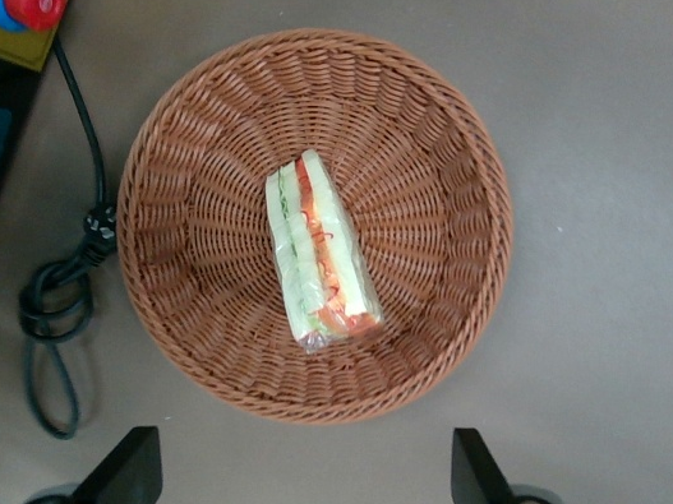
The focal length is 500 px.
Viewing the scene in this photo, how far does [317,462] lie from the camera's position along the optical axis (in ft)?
1.463

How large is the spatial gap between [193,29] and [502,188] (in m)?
0.274

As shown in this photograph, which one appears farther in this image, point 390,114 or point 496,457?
point 496,457

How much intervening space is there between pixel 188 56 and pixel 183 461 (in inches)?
14.07

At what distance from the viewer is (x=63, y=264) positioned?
426 mm

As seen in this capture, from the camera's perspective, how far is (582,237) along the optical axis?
0.406 metres

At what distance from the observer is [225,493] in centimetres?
45.6

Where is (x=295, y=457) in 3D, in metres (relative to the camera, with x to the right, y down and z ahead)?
(-0.037, 0.189, 0.447)

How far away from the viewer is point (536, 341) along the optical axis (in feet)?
1.373

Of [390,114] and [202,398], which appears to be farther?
[202,398]

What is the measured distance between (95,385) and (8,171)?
20.2 centimetres

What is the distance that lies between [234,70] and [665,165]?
0.345 m

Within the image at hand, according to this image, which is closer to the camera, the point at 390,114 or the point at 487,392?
the point at 390,114

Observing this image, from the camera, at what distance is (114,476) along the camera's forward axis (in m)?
0.117

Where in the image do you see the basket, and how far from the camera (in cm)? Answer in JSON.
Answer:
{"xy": [189, 155], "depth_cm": 39.6}

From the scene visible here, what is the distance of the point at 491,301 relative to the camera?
1.181 ft

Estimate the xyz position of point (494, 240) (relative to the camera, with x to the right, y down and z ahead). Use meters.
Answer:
(0.113, -0.008, 0.352)

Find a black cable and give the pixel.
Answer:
[56, 308]

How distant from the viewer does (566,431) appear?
427 mm

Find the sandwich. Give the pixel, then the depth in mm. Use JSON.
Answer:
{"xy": [318, 254], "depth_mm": 323}
